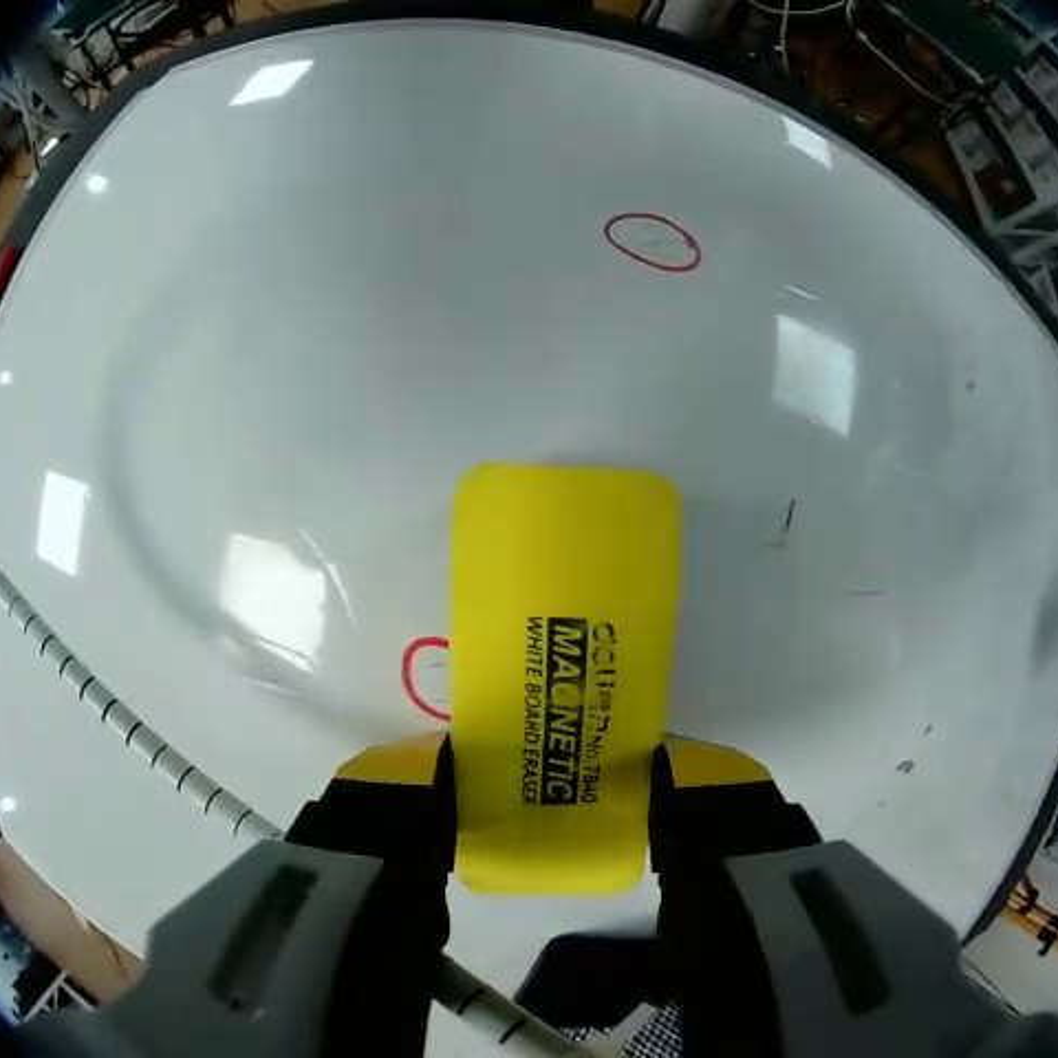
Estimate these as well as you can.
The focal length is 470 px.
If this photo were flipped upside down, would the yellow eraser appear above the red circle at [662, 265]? yes
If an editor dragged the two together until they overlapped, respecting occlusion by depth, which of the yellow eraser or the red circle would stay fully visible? the yellow eraser
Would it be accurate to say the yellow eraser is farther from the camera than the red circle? no
